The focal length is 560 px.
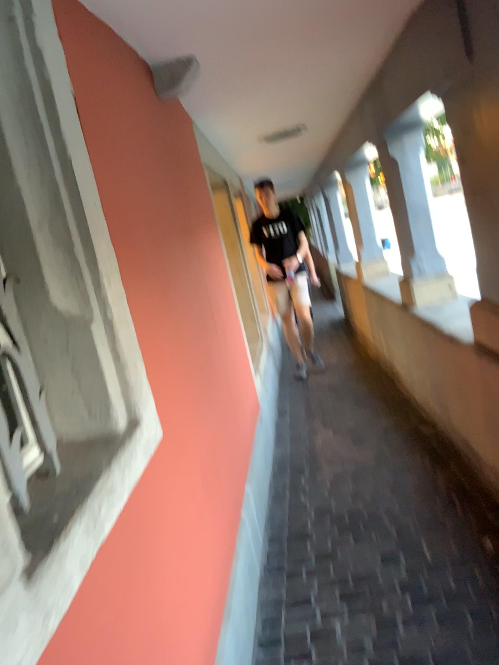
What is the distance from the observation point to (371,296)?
16.2 ft

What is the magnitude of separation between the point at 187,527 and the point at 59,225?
86cm

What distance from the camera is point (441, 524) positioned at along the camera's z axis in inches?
93.8

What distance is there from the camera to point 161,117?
220 cm

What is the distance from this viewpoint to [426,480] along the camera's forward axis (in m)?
2.80

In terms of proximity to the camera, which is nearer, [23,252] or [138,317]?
[23,252]

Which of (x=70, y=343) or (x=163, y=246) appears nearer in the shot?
(x=70, y=343)

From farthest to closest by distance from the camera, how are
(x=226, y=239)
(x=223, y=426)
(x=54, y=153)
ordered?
(x=226, y=239) > (x=223, y=426) > (x=54, y=153)

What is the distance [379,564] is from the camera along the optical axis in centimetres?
221

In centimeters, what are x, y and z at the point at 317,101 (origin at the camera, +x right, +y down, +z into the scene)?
(43, -138, 344)

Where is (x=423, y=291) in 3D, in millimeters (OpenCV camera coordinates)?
(1117, -218, 3547)

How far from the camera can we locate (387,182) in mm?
3674

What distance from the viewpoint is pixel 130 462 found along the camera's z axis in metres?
1.22

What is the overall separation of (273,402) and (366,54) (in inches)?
95.1

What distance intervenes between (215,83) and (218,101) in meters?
0.33

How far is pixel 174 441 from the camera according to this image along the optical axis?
5.18 feet

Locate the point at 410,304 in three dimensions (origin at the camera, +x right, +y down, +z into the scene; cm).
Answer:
(105, -14, 362)

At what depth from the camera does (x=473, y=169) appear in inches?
85.4

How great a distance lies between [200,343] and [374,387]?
2.61 m

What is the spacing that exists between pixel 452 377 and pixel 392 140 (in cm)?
163

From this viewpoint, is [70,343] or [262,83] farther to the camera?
[262,83]

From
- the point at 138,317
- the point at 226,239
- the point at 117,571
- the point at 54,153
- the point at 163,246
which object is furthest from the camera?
the point at 226,239

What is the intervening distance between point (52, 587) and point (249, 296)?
12.9 feet
